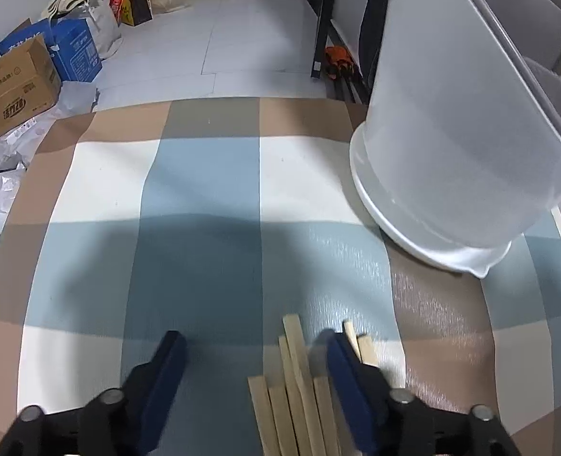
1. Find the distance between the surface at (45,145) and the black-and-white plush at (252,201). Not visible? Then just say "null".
null
